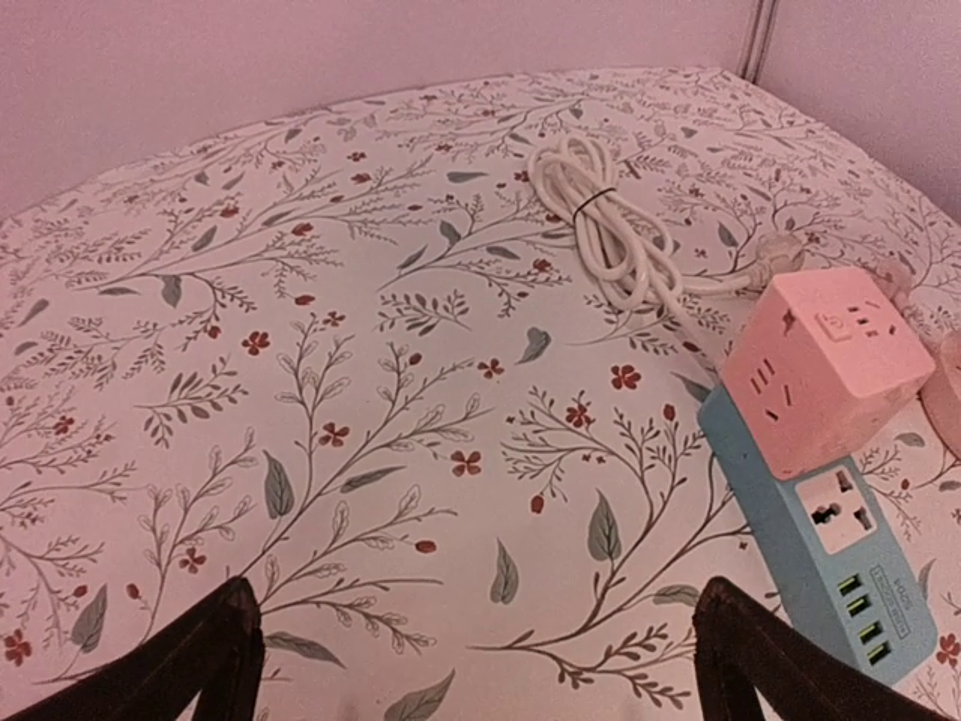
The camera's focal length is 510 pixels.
Q: Report the distance the blue power strip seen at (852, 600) lies ahead of the fingertips along the gripper's heading. No need to be exact.
A: 1 inch.
Q: Shift needed to aim at the pink socket cube, excluding any forward motion? No need to be exact.
A: Right 5 inches; up 1 inch.
Q: Looking through the gripper camera, what's the vertical distance between the gripper's aim line and the blue power strip? No need to be exact.
A: Down 2 inches.
Q: What is the forward (approach-axis) distance from the jaw tips to the pink socket cube? No need to be exact.
A: 3 inches.
Q: Which direction and how far sideways to align the fingertips with the blue power strip? No need to be exact.
A: Right 6 inches.
